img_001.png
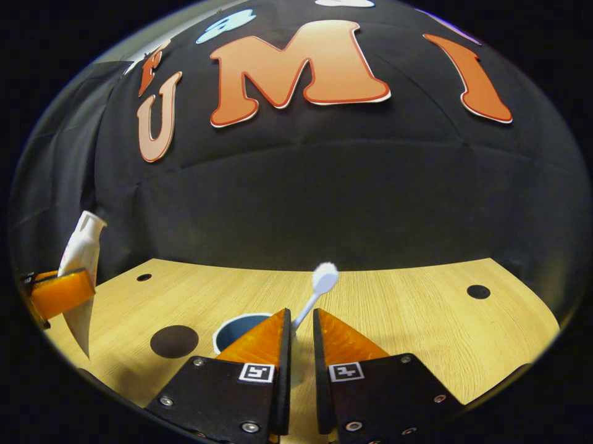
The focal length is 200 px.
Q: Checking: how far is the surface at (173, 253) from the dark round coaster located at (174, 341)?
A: They're about 17.8 in apart.
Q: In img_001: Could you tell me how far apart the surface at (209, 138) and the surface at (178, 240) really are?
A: Approximately 14.9 in.
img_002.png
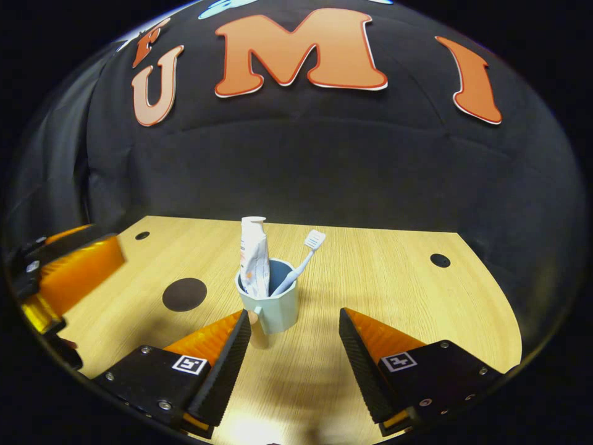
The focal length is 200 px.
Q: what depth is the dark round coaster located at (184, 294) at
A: Around 12.0 in.
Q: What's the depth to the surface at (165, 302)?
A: Around 11.0 in.
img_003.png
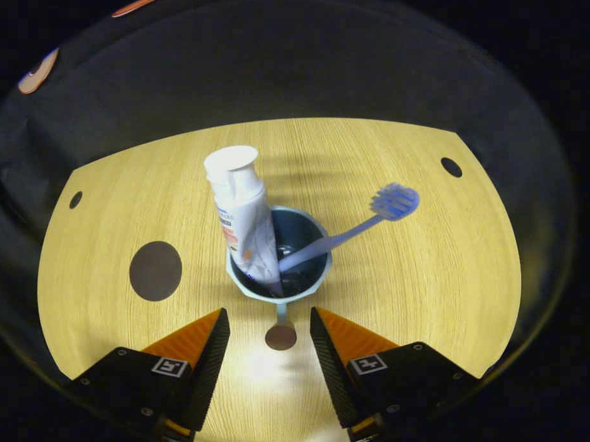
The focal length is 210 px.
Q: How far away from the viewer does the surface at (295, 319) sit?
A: That's 8.5 in.
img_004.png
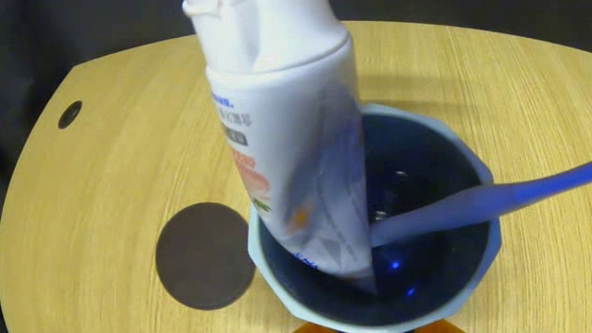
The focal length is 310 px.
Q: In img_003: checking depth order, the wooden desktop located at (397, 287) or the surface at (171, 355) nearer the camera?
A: The surface at (171, 355), by the look of it.
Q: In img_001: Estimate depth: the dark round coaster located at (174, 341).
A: Around 8.6 in.
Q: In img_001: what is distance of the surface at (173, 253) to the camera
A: About 23.4 in from the camera.
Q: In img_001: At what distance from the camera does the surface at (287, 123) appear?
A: 13.1 in, roughly.
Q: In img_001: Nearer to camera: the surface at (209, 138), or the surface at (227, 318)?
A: That's the surface at (227, 318).
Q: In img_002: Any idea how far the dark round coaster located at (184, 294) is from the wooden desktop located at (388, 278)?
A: Estimated: 15.7 in.
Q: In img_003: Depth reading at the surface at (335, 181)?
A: The surface at (335, 181) sits about 12.1 in away.
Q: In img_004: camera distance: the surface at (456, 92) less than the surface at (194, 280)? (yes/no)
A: No.
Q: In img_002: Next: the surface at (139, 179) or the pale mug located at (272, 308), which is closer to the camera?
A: The nearer one is the pale mug located at (272, 308).
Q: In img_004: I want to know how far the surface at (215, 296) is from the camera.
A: Around 8.1 in.
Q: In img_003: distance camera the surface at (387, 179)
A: It's 12.2 in away.
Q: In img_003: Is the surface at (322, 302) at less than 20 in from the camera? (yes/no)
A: Yes.
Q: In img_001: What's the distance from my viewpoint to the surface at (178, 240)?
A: It's roughly 21.8 in from the lens.
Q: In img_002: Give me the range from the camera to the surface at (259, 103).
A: Its depth is about 13.9 in.
